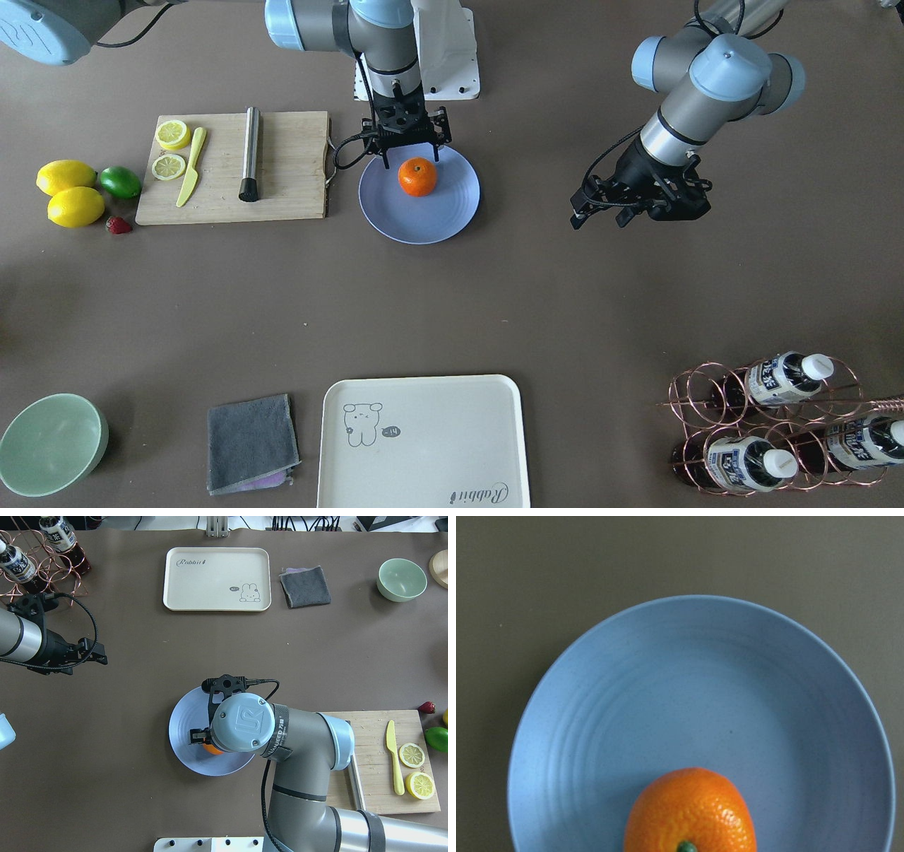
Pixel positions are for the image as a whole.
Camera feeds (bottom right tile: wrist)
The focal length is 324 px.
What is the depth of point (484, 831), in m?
0.223
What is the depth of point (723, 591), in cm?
22.8
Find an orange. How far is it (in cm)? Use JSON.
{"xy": [690, 813], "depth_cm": 16.2}
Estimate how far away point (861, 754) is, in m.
0.192
